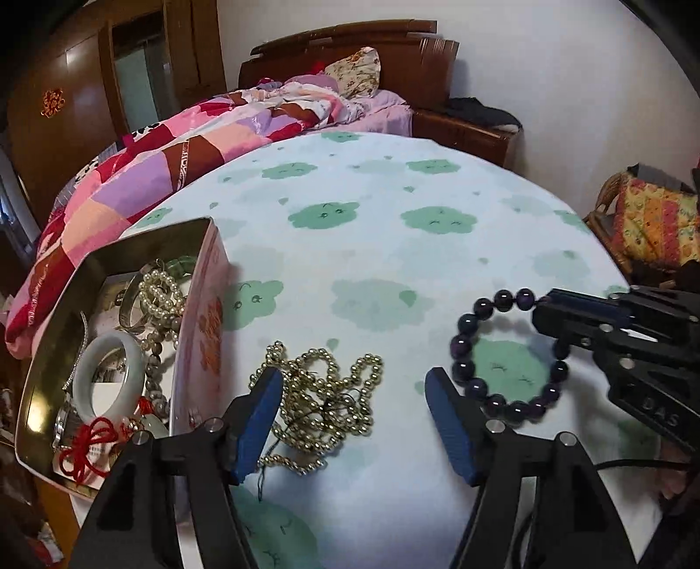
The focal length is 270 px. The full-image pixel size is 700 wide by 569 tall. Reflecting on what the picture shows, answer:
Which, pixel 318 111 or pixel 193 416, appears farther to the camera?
pixel 318 111

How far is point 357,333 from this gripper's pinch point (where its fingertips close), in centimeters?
3.3

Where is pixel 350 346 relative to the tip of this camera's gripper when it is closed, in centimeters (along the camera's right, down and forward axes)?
(-0.1, -0.9, 2.4)

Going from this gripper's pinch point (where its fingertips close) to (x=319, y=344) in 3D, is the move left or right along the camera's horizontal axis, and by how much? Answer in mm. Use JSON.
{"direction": "left", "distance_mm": 20}

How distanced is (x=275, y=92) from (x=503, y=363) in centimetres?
152.4

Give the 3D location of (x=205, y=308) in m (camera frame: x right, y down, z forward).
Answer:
(-0.086, 0.004, 0.141)

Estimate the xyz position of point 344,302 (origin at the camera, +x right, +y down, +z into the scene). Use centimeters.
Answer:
(-0.5, 0.1, 17.6)

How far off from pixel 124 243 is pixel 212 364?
15.0cm

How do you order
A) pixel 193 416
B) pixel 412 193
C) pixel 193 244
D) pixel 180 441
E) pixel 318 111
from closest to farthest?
pixel 180 441
pixel 193 416
pixel 193 244
pixel 412 193
pixel 318 111

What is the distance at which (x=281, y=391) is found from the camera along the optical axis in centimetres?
11.2

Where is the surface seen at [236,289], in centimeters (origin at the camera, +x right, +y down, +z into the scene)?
(-8.7, -0.9, 18.7)

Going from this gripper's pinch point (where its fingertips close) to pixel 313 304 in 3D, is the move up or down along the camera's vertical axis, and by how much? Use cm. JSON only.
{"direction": "up", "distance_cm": 3.3}

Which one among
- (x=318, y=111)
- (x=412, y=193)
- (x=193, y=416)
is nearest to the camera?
(x=193, y=416)

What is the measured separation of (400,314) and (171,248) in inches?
7.40

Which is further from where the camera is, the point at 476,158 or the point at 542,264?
the point at 476,158

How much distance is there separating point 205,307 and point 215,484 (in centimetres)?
11.3

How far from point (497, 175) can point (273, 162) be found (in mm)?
302

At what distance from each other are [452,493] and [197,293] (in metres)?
0.17

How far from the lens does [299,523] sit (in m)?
0.09

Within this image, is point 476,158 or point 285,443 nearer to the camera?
point 285,443

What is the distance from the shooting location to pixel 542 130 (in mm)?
1002

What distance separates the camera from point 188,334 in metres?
0.11

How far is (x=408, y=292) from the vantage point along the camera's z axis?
179 mm

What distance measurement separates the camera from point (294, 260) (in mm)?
203

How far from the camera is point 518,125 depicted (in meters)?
1.00

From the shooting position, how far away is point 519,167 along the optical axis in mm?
1258

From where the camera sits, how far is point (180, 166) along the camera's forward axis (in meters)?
0.59
